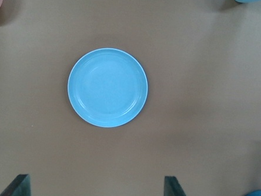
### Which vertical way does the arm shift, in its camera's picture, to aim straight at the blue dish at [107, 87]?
In the camera picture, the jaws need to travel toward the blue dish at [107, 87] by going up.

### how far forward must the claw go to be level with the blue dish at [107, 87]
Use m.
Counting only the direction the gripper points, the blue dish at [107, 87] is ahead of the jaw tips by 0.429 metres.

